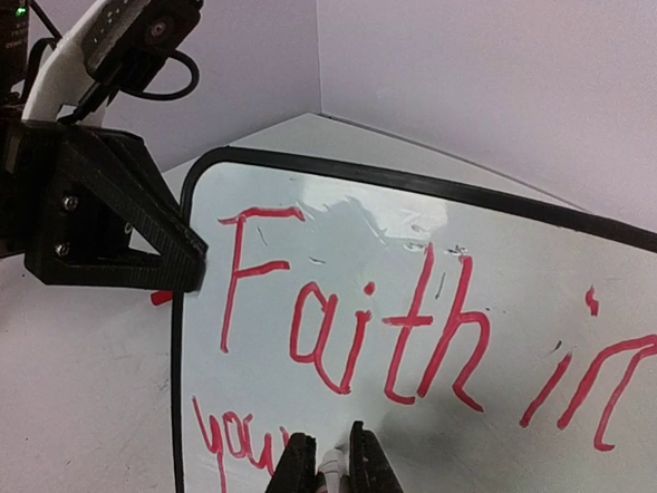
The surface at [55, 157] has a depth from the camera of 13 cm.
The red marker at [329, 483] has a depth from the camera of 8 cm.
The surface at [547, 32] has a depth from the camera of 40 cm.
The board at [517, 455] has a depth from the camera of 10 cm.
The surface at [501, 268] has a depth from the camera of 10 cm.
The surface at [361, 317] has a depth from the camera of 12 cm.
